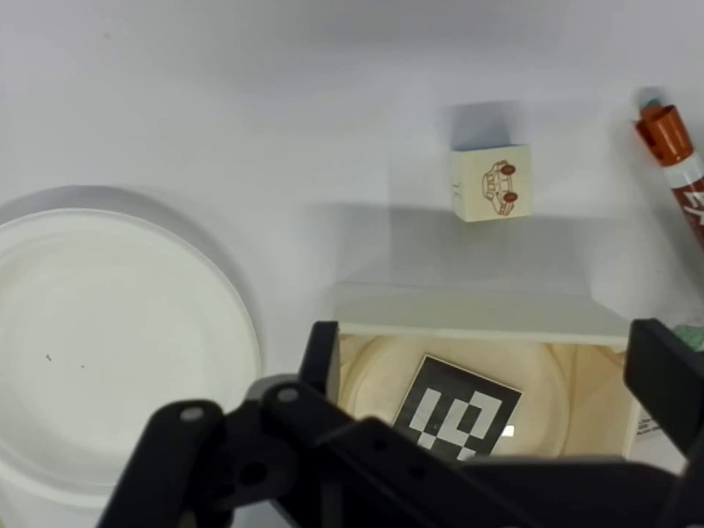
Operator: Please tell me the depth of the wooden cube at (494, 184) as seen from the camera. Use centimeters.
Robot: About 23.3 cm from the camera.
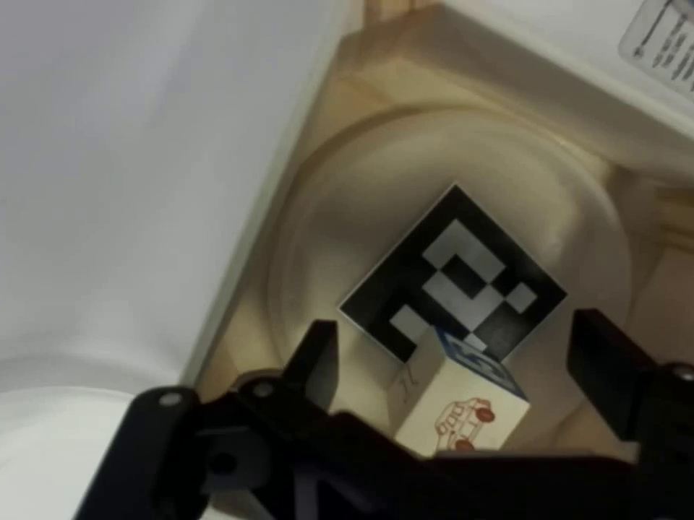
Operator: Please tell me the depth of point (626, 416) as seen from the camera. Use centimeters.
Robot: About 12.8 cm from the camera.
